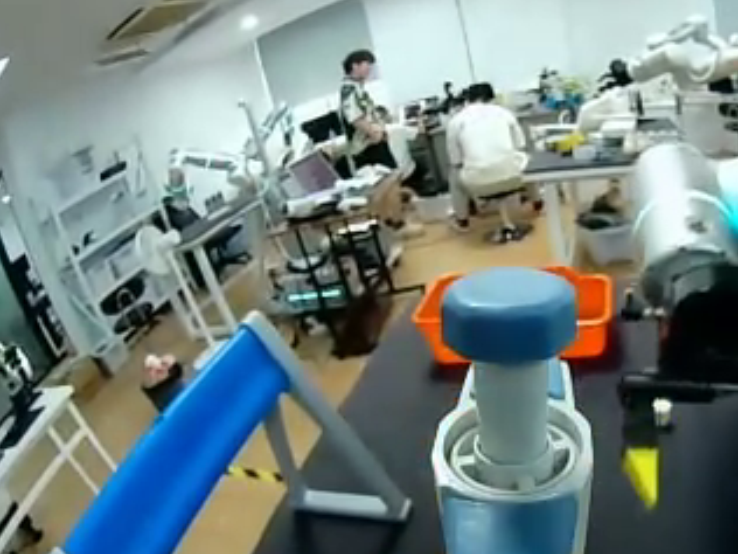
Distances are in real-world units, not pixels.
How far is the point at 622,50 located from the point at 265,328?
5198 mm

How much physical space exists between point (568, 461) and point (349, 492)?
1.869 ft

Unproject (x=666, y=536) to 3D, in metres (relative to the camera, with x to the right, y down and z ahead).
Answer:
(0.276, 0.244, 0.361)

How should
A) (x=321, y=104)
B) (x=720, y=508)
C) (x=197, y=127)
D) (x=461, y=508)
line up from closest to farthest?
(x=461, y=508), (x=720, y=508), (x=197, y=127), (x=321, y=104)

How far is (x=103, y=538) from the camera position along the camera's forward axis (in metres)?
0.275

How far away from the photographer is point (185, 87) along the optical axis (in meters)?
5.236

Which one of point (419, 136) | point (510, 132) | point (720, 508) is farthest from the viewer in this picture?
point (419, 136)

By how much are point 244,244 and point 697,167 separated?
5078mm

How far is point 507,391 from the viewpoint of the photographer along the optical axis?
6.8cm

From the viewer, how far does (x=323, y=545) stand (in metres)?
0.518

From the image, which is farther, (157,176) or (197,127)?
(197,127)

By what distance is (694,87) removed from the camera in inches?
59.23

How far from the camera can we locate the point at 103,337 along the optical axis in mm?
4042

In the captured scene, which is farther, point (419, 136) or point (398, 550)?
point (419, 136)

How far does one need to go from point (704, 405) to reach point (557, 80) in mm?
3872

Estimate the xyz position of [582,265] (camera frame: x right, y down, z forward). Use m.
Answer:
(1.162, -0.089, 2.563)

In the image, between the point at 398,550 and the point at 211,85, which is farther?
the point at 211,85

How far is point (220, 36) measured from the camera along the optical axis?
5.170 meters

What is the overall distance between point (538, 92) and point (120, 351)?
161.42 inches

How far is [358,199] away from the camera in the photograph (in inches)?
86.20

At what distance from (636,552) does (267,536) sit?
44.1 centimetres

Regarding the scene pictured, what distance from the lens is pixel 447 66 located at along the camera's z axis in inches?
207.79

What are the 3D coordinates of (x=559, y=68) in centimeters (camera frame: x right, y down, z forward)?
(180.2, -227.9, 465.7)
